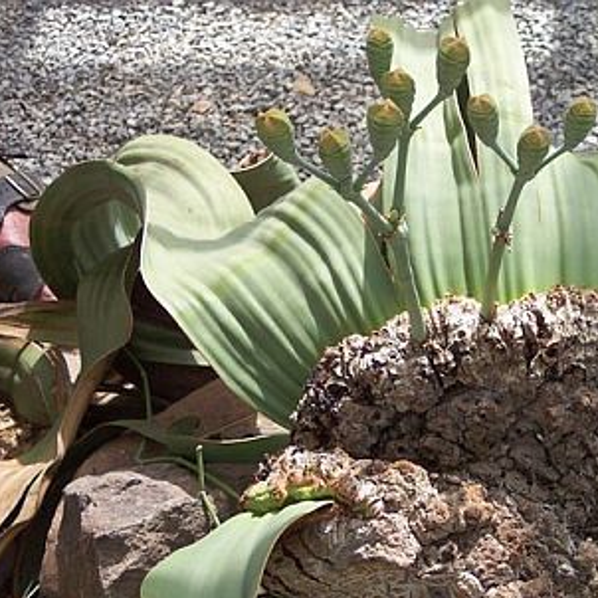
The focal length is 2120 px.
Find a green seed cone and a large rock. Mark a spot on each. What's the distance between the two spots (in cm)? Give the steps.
Green seed cone: at (385, 127), depth ≈ 107.7 cm
Large rock: at (117, 545), depth ≈ 120.1 cm
Gap across the image ≈ 27.4 cm
Depth gap = 120.1 - 107.7 = 12.4 cm
Total distance = √(gap across the image² + depth gap²) = √(27.4² + 12.4²) = 30.1 cm
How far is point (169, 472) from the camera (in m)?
1.250
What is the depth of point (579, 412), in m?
1.149
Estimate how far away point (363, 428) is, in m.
1.151
